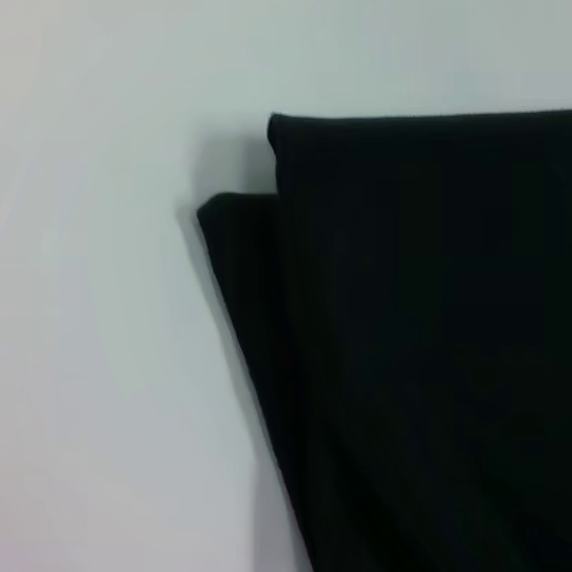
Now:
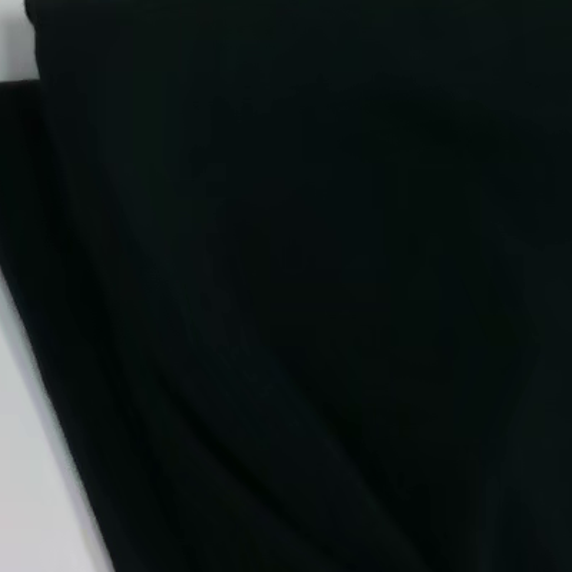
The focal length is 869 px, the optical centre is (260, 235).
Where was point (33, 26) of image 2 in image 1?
[273, 150]
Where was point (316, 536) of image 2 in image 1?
out of view
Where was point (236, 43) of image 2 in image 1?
[434, 170]
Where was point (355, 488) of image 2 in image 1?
out of view
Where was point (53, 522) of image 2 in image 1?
out of view
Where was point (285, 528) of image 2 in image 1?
out of view
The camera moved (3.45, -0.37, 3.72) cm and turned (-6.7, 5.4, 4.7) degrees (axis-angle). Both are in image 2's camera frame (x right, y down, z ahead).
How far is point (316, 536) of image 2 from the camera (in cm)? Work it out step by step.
Match in image 1: out of view, so can't triangulate
Depth by eye ~ 20.8 cm
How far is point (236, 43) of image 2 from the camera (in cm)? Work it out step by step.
Match in image 1: (434, 170)
Lens distortion: small
With the camera's turn undone = (434, 170) rotated by (6.7, -5.4, -4.7) degrees = (342, 57)
Shift in x = 342 - 236 = 106 px
Pixels from centre = 342 - 260 = 82 px
Depth = (focal length * move right - pixels from centre * move ahead) / shift = (869 * 3.45 - 82 * 3.72) / 106 = (2998.05 - 305.04) / 106 = 2693.01 / 106 = 25.4 cm
